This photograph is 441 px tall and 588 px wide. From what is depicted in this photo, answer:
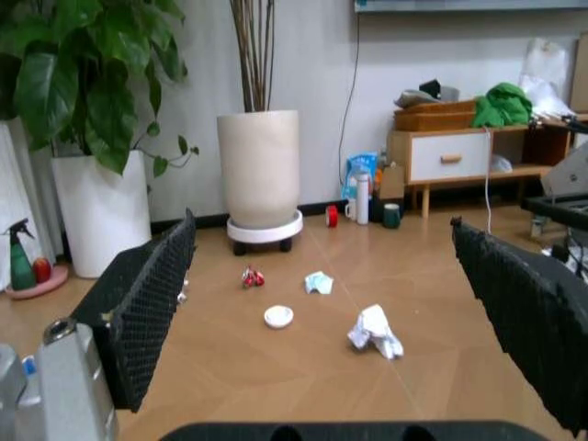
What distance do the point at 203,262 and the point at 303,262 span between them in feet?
1.590

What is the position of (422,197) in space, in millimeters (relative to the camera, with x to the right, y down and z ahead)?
(871, -127, 1960)

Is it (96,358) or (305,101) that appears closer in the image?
(96,358)

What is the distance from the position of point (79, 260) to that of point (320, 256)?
1100mm

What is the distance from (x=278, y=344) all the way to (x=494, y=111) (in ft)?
5.691

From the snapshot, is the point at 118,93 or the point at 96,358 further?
the point at 118,93

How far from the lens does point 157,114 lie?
156.3 cm

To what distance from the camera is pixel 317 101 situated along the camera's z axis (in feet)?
6.055

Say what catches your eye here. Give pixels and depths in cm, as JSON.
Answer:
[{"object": "tissue", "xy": [374, 332], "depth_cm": 78.7}]

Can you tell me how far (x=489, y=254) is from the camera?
103mm

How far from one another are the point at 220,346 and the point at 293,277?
1.382 ft

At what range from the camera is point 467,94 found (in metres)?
1.988

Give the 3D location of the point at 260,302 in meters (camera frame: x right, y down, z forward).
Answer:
(-0.113, 0.219, 1.077)

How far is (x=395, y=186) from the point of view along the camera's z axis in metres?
1.706

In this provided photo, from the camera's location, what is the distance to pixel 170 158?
5.873ft

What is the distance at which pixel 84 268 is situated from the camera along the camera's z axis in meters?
1.327

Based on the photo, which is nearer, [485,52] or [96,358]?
[96,358]

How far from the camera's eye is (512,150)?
6.637ft
